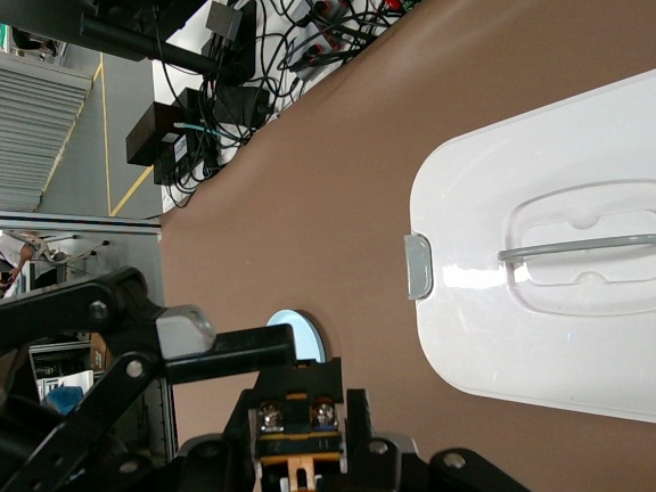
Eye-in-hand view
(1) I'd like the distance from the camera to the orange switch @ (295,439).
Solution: It's roughly 12.4 cm from the lens.
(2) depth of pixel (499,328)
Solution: Pixel (499,328) sits about 37.5 cm away.
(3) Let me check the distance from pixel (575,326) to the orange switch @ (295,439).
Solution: About 28.6 cm apart.
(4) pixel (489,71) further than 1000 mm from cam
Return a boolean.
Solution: False
